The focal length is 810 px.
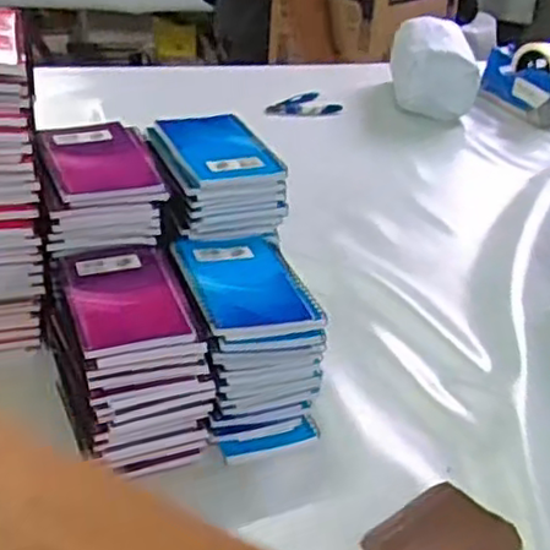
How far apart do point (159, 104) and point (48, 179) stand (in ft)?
2.20

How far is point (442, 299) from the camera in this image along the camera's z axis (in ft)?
2.83

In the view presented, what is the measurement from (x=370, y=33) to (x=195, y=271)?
3.759 ft

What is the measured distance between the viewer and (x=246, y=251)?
2.339 ft

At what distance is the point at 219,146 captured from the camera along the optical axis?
75.4 cm

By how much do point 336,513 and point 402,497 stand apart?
0.05m

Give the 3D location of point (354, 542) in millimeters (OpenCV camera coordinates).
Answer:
(60, 199, 603)

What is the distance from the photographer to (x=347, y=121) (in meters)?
1.33

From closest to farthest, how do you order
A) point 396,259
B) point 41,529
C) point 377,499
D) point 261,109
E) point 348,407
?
point 41,529 < point 377,499 < point 348,407 < point 396,259 < point 261,109

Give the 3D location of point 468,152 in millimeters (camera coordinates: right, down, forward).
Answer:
(311, -197, 1286)

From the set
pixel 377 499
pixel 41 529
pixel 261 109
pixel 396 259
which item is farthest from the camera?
pixel 261 109

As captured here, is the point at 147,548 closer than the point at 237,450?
Yes

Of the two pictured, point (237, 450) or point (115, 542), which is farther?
point (237, 450)

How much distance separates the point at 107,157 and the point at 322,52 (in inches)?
43.98

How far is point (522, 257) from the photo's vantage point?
39.47 inches

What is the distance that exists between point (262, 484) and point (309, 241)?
1.340 feet

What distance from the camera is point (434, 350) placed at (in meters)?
0.79

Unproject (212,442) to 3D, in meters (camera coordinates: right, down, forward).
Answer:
(-0.051, 0.137, 0.659)

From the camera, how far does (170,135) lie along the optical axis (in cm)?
77.8

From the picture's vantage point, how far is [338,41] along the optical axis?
5.594ft

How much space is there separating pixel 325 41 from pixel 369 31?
4.32 inches

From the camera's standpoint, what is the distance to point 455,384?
74.0 centimetres

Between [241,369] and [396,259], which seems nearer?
[241,369]
